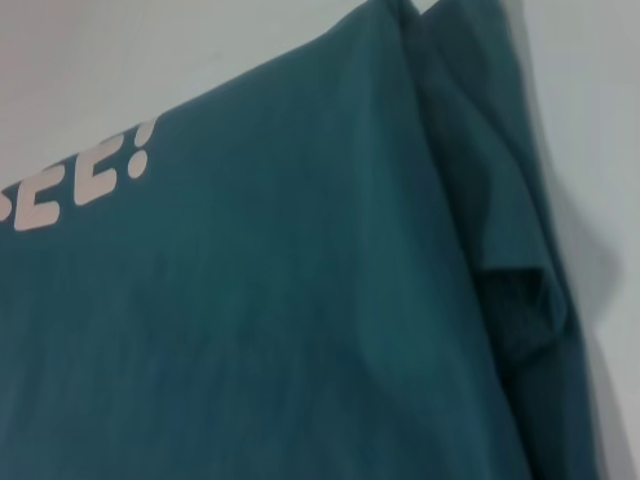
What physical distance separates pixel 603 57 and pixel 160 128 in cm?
19.2

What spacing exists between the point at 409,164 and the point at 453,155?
0.063ft

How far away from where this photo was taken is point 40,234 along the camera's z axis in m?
0.390

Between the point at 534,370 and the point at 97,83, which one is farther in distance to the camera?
the point at 97,83

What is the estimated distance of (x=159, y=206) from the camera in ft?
1.119

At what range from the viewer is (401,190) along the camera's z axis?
0.258 meters

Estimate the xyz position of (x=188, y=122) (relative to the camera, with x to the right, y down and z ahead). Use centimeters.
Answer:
(-5.8, -5.2, 34.6)

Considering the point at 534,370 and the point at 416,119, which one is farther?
the point at 416,119

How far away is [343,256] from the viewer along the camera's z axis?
0.886 ft

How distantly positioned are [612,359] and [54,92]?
0.392m

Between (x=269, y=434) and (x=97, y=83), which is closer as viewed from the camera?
(x=269, y=434)

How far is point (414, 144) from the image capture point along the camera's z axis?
26.7 cm

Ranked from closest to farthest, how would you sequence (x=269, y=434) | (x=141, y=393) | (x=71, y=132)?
1. (x=269, y=434)
2. (x=141, y=393)
3. (x=71, y=132)

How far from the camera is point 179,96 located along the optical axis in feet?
1.365

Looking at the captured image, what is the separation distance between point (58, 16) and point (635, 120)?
0.429m

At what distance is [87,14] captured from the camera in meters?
0.530

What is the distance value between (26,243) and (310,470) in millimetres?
219

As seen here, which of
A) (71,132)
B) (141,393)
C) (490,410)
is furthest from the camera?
(71,132)

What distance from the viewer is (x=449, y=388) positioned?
22.4 centimetres

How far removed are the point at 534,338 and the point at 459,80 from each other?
0.364 feet

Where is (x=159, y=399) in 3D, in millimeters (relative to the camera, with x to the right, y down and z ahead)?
(-60, 59, 296)

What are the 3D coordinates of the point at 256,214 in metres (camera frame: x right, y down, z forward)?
(-0.024, -0.010, 0.302)

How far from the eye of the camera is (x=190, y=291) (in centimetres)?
31.2
